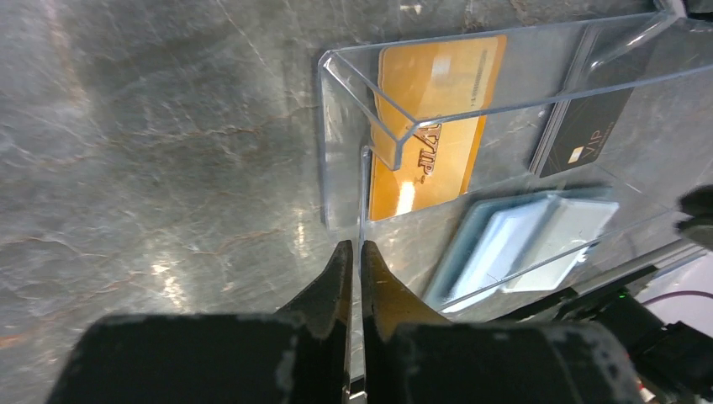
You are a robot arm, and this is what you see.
(1) Order the surface at (90,204) and the surface at (8,147) by distance to the camera: which is closest?
Solution: surface at (8,147)
(2) Report the depth value at the surface at (129,299). Use cm.
Solution: 16.0
(3) Tell me if the surface at (525,93) is nearer to the camera than 9 cm. Reply YES or NO.
Solution: NO.
(4) Estimate the camera's range to the surface at (539,227). Use cm.
Solution: 27.2
(5) i need the depth for the surface at (674,169)
Use cm.
Solution: 34.3
